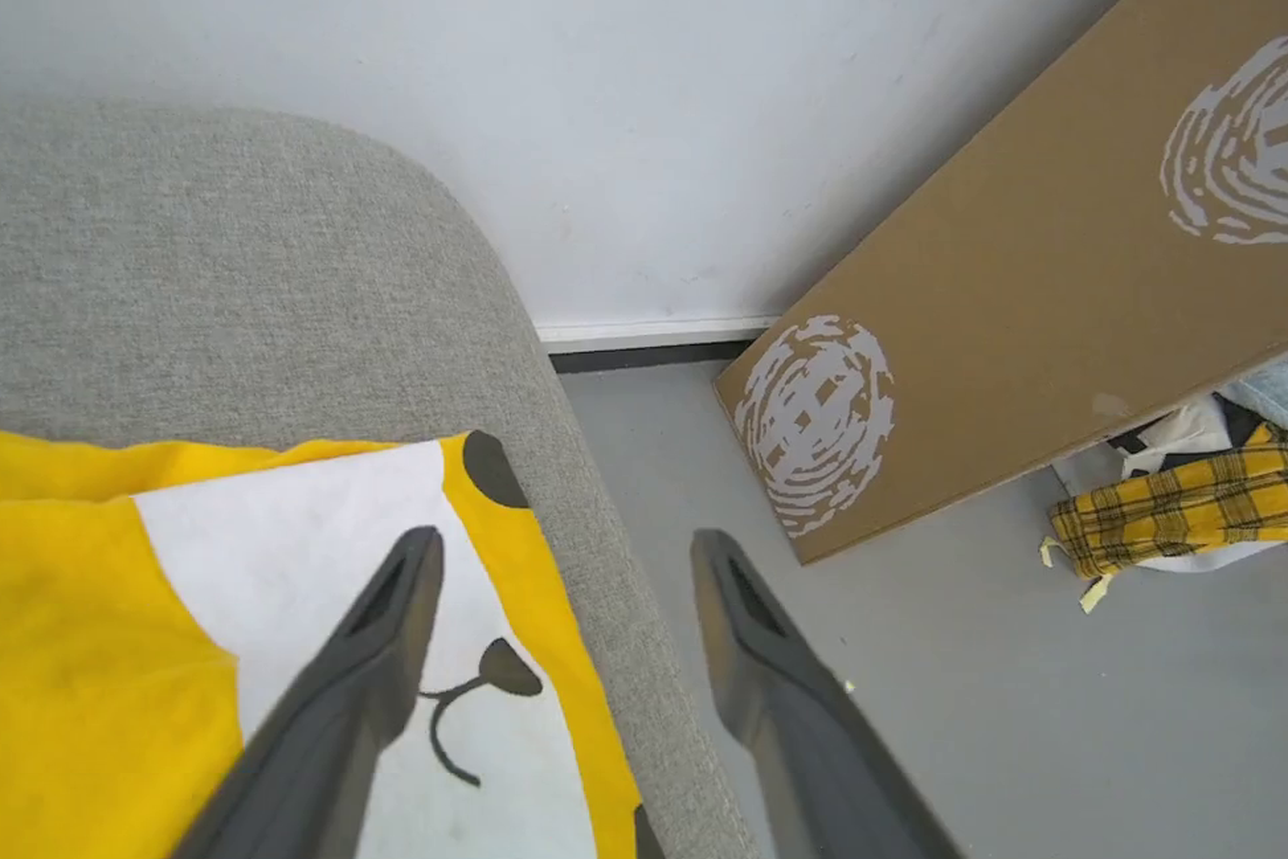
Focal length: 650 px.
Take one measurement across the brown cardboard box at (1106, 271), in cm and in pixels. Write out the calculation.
Real size: about 24.8 cm
Opposite edges: (1022, 93), (1169, 404)
Size in pixels = sqrt((1169 - 1022)^2 + (404 - 93)^2) = 344 px
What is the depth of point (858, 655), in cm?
68.1
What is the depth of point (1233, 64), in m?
0.374
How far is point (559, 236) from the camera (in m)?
0.504
